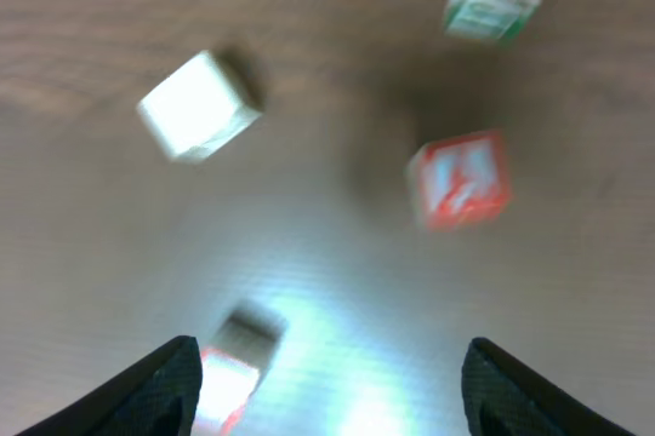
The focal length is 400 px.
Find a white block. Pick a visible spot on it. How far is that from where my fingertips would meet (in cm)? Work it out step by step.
Where the fingertips would meet: pixel (324, 357), depth ≈ 9.5 cm
White block: pixel (197, 110), depth ≈ 16.6 cm
Ahead = object depth − fingertip depth = 16.6 − 9.5 = 7.1 cm
Right of the fingertips ≈ -5.4 cm
Down from the fingertips ≈ -7.9 cm
Distance = √(ahead² + right² + down²) = √(7.1² + (-5.4)² + (-7.9)²) = 11.9 cm
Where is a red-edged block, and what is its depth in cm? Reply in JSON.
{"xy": [459, 175], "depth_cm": 15.5}
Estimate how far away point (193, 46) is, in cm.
19.3
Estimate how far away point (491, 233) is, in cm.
18.5
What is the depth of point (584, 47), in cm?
17.2
